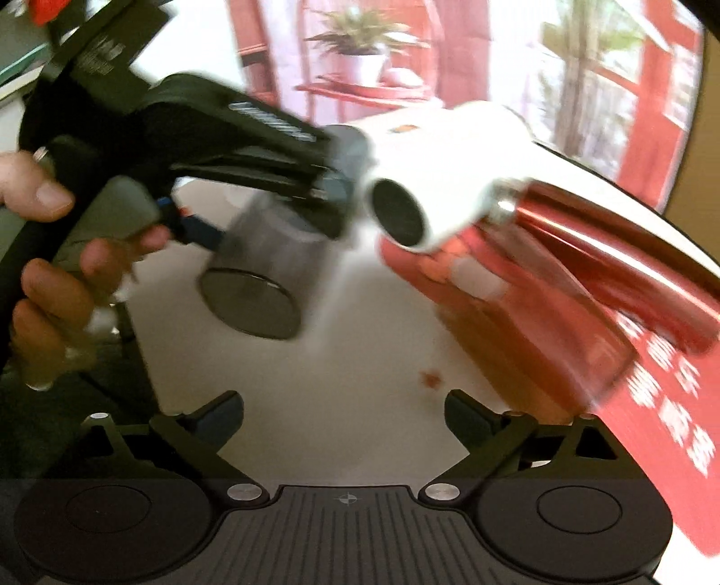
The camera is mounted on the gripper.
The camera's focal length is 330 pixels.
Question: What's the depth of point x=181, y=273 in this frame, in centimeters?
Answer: 25.1 centimeters

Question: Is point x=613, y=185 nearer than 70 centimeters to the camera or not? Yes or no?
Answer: Yes

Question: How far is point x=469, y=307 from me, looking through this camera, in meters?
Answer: 0.197 meters

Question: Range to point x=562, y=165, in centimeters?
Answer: 31.4 centimeters

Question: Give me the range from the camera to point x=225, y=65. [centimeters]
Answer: 108.0 centimeters

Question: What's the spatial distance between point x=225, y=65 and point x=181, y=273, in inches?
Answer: 54.8 inches

